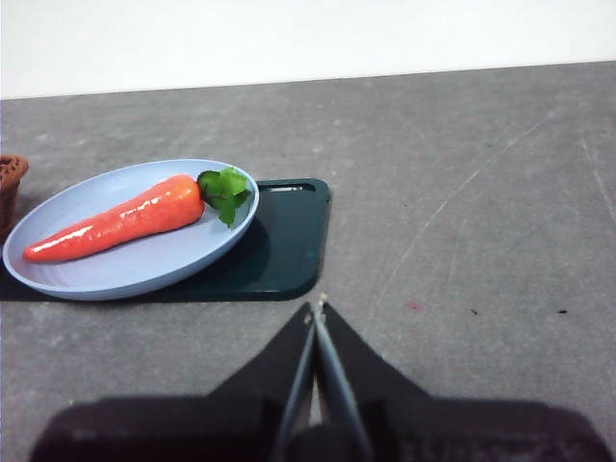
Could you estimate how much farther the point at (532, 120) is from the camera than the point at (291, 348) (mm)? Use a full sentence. Along the optical axis, the point at (532, 120) lies beyond the point at (291, 348) by 423 millimeters.
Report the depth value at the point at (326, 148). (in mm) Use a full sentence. The distance from the camera to the point at (326, 148) is 513 millimeters.
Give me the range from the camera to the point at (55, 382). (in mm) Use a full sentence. The estimated depth of the point at (55, 382) from the camera is 264 millimeters.
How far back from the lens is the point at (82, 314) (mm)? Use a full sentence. Looking through the camera, the point at (82, 314) is about 311 millimeters away.
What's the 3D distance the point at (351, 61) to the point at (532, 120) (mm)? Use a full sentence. In the real scene, the point at (351, 61) and the point at (532, 120) are separated by 326 millimeters, point to point.
